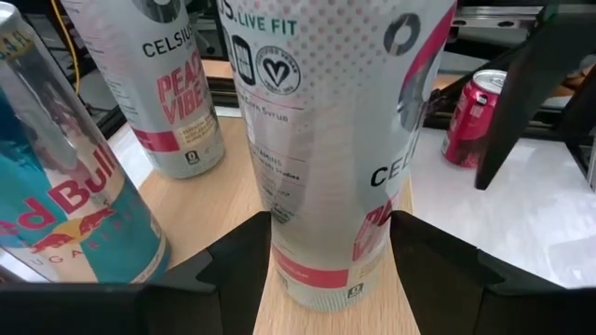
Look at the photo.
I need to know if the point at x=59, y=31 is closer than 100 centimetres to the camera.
No
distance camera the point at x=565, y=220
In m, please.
It's about 0.355 metres away.
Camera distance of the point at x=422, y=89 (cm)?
That's 7.3 centimetres.
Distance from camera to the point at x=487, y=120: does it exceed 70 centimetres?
No
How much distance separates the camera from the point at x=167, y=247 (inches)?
It's 6.8 inches away.
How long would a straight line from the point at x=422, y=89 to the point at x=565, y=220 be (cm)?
Roughly 40.9 centimetres in a straight line.
